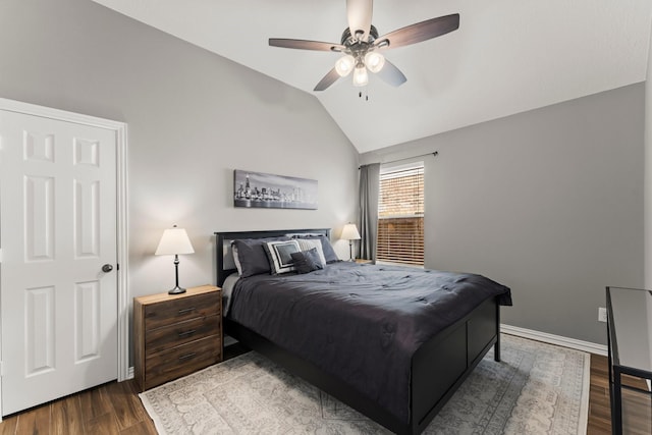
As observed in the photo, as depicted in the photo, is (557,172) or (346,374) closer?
(346,374)

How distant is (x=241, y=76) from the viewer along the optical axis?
11.0 ft

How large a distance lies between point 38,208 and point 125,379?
157cm

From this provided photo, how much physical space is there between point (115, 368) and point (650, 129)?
4810 millimetres

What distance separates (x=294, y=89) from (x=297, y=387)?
144 inches

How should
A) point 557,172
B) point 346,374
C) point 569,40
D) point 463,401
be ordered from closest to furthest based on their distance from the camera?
1. point 346,374
2. point 463,401
3. point 569,40
4. point 557,172

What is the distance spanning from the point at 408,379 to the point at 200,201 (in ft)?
8.49

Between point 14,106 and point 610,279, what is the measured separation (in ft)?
17.4

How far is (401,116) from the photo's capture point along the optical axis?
13.2ft

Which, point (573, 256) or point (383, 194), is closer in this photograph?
point (573, 256)

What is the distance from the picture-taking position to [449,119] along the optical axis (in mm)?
3730

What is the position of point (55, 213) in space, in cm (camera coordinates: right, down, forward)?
(-209, -3, 213)

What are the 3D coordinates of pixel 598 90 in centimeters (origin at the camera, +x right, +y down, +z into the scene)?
(277, -129, 280)

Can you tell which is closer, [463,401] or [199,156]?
[463,401]

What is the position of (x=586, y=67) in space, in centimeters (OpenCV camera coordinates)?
(253, -145, 268)

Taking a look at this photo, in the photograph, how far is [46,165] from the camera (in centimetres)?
209

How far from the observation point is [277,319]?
7.32 feet

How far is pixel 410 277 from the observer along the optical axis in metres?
2.71

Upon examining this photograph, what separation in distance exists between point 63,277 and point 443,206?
419 centimetres

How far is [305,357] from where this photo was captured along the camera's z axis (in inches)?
77.6

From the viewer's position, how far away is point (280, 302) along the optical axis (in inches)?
89.1

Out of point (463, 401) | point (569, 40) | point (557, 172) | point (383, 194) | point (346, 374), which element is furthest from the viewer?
point (383, 194)

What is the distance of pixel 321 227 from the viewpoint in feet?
14.3
